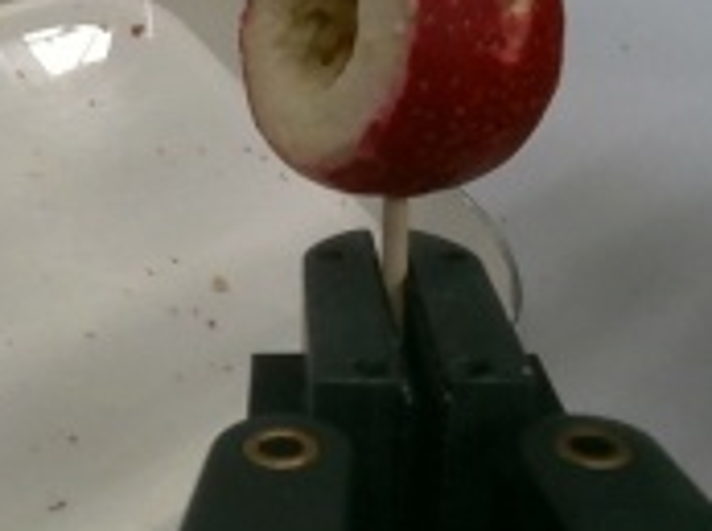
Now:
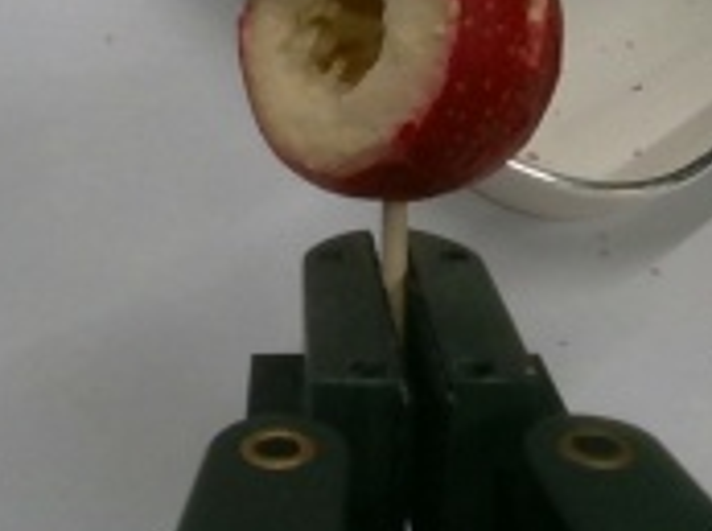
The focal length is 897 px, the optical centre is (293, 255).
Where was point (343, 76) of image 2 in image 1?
moved
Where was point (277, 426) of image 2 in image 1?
on the gripper
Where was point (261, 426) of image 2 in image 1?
on the gripper
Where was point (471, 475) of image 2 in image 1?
on the gripper
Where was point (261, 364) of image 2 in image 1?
on the gripper
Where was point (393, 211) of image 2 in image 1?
on the gripper
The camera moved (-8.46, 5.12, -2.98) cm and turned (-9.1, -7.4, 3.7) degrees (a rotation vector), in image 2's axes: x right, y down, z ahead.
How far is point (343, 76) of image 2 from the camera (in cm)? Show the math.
Match in image 1: it moved, so can't triangulate
Depth ≈ 8.3 cm
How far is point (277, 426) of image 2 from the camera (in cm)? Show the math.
Match in image 1: it moves with the camera, so can't triangulate
Depth ≈ 7.4 cm
